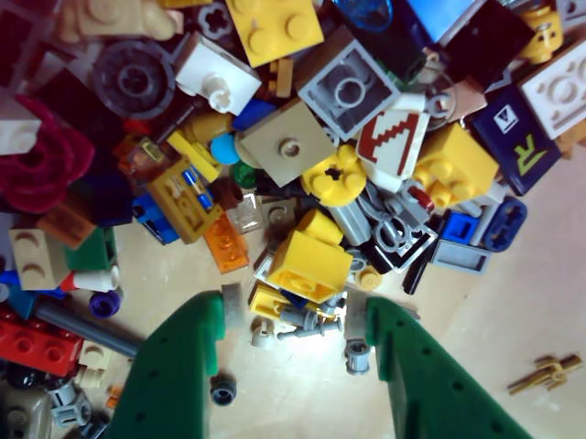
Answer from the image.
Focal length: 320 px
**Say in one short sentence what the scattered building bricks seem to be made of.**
They seem to be made of hard plastic.

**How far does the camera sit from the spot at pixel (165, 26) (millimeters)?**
72 millimetres

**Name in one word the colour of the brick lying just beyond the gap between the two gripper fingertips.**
Yellow

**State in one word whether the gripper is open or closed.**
Open

